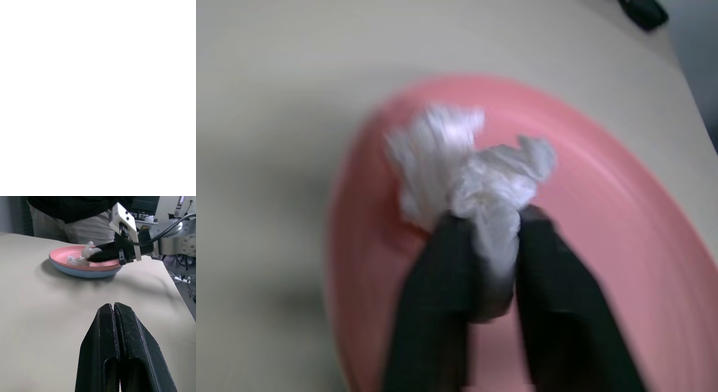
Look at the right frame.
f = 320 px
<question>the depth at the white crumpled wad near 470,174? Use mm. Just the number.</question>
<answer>85</answer>
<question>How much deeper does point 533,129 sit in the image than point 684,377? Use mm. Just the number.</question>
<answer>51</answer>
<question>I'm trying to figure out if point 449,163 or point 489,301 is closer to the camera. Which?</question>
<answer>point 489,301</answer>
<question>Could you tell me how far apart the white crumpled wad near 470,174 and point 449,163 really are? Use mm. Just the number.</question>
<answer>29</answer>
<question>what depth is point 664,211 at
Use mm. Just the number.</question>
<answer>196</answer>
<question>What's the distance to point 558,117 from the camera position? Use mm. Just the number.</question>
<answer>201</answer>
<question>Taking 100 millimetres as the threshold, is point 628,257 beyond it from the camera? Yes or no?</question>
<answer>Yes</answer>
